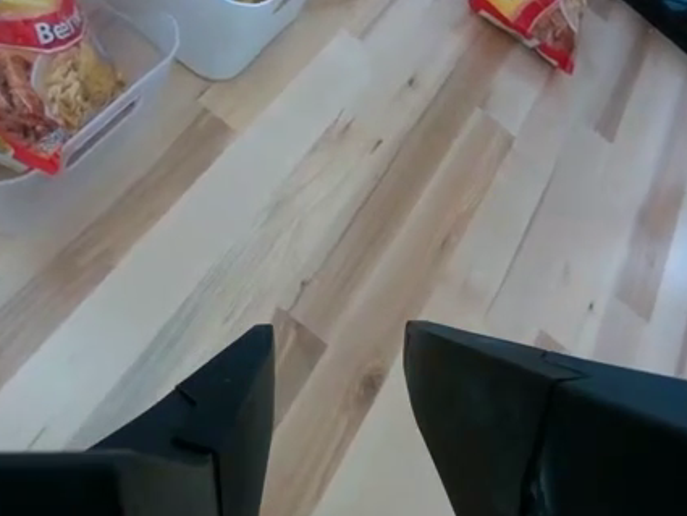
Suppose the image is cut in two down the middle and only the left piece is saved. Is the part of the white bin located at 230,28 in the saved piece?
Yes

To centre the white bin located at 230,28 in the photo, should the white bin located at 230,28 be slid right or left, as seen from the camera?
Right

If the packet located at 0,59 is the target, is a rightward correction in the camera view the wrong move?
Yes

Suppose two copies of the packet located at 0,59 slid sideways at the same speed in opposite directions. Which way, left or right, is the one that exits the photo last going?
Right

